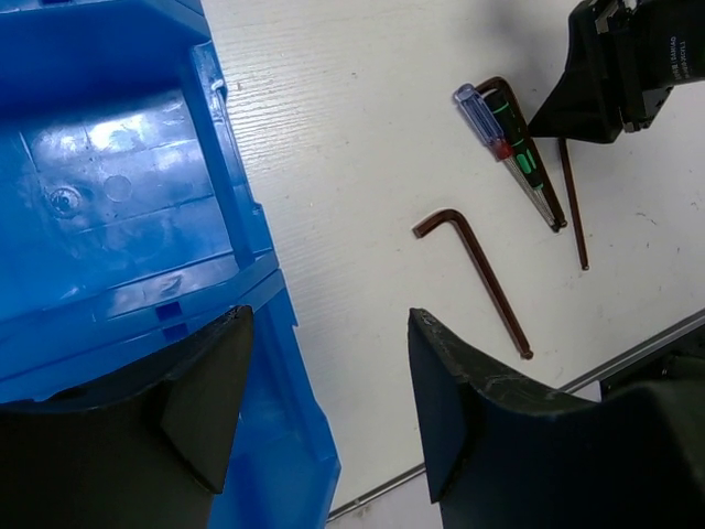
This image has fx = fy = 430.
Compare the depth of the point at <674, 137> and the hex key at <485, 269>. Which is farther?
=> The point at <674, 137>.
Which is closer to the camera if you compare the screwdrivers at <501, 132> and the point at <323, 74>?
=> The point at <323, 74>.
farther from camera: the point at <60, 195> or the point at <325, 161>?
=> The point at <325, 161>.
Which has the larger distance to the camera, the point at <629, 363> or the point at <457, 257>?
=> The point at <629, 363>.
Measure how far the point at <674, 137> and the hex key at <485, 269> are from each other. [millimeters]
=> About 283 mm.
